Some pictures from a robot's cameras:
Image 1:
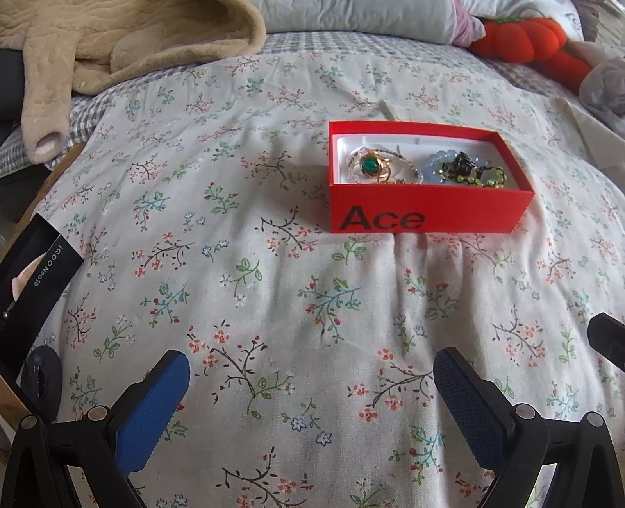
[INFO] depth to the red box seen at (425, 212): 9 inches
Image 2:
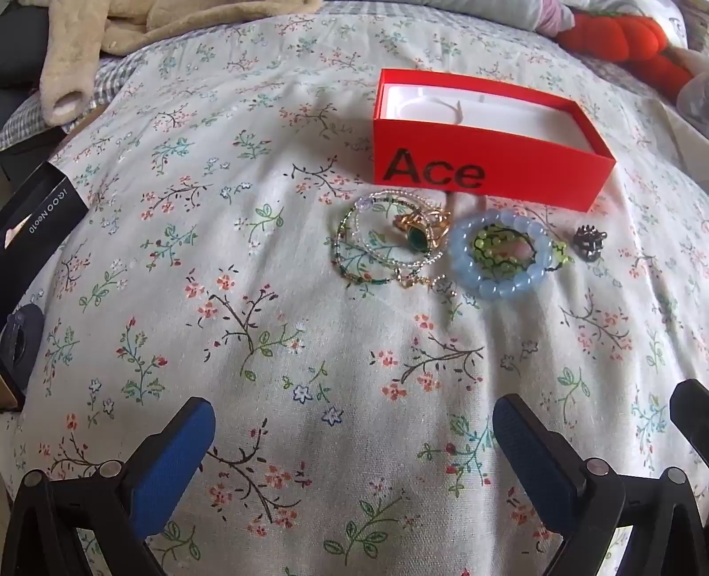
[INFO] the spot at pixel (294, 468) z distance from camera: 5 inches
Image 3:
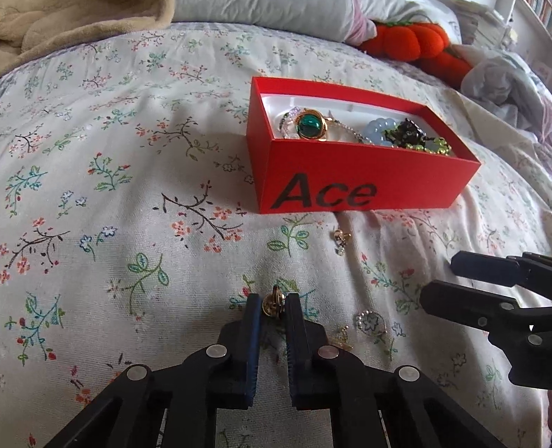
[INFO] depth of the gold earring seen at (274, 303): 5 inches
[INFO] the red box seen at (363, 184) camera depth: 6 inches
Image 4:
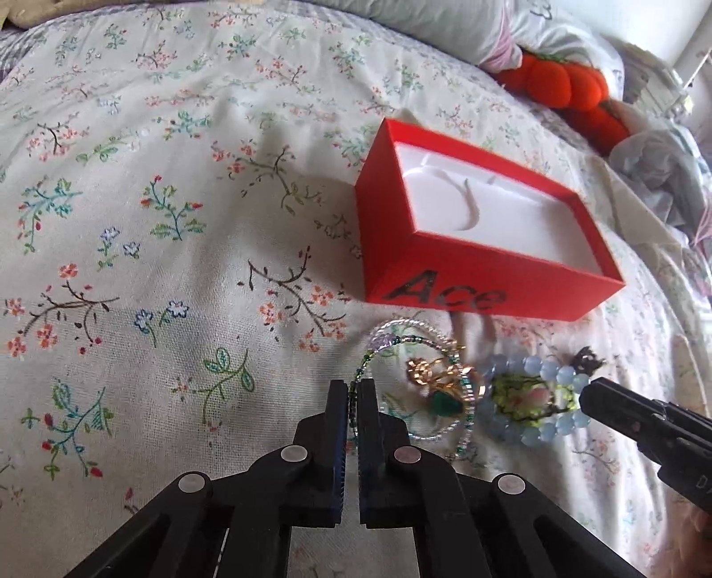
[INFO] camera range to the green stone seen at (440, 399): 6 inches
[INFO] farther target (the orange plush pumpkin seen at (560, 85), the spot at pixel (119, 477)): the orange plush pumpkin seen at (560, 85)
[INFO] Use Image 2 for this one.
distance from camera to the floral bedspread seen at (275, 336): 7 inches
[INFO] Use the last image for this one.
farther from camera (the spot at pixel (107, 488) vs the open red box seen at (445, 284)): the open red box seen at (445, 284)
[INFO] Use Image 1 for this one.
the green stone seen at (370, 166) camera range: 9 inches
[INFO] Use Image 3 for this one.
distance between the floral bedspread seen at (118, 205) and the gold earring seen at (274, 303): 4 inches
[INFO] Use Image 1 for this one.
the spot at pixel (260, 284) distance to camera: 9 inches
